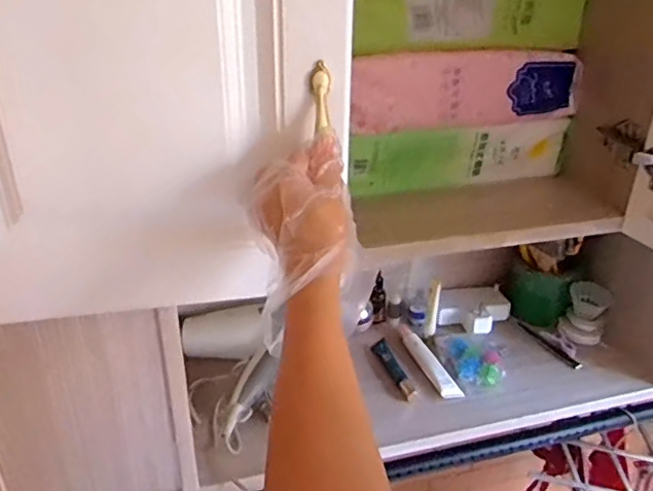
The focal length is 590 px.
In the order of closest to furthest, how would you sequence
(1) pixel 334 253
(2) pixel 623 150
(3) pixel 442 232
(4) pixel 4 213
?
(1) pixel 334 253
(4) pixel 4 213
(2) pixel 623 150
(3) pixel 442 232

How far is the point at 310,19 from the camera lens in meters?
0.452

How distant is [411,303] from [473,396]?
8.53 inches

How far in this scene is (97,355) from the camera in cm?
58.8

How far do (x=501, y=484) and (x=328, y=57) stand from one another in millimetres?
1346

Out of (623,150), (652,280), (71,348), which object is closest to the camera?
(71,348)

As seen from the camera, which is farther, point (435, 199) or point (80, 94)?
point (435, 199)

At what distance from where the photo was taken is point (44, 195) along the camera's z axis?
1.567 feet

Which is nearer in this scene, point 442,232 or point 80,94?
point 80,94

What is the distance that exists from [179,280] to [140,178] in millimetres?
101

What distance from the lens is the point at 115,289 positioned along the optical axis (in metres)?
0.526

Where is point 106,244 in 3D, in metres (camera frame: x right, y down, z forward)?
(-0.189, -0.001, 0.504)

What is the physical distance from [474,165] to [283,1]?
0.394m

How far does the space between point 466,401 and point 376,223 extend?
29.9cm

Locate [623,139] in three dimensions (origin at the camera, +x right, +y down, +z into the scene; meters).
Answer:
(0.348, -0.124, 0.688)

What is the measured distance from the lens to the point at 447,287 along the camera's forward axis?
41.83 inches

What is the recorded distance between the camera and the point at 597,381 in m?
0.883

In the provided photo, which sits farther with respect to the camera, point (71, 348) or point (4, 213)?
point (71, 348)

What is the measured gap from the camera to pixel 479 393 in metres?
0.856

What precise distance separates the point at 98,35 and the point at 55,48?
0.106ft

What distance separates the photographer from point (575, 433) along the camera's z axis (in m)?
0.996

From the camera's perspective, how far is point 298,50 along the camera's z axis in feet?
1.508

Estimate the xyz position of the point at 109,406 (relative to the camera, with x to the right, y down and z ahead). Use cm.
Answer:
(-22.9, 16.9, 62.1)
